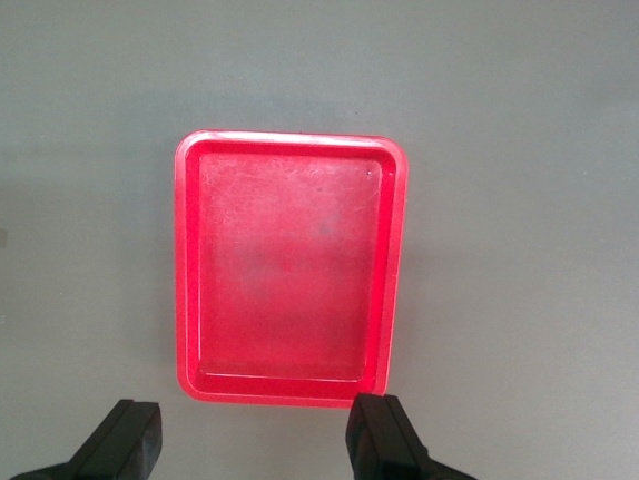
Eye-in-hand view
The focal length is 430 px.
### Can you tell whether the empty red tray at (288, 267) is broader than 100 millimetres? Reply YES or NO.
YES

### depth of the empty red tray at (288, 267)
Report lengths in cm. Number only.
53.9

